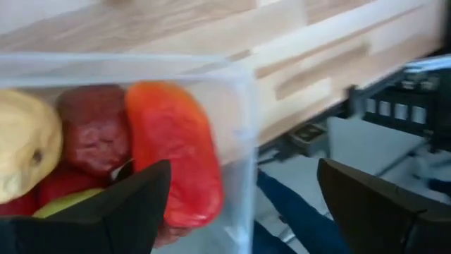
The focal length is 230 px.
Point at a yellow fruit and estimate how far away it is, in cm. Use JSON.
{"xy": [20, 141], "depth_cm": 12.6}
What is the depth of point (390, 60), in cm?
46.0
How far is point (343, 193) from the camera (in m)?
0.088
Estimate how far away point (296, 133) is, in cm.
36.2
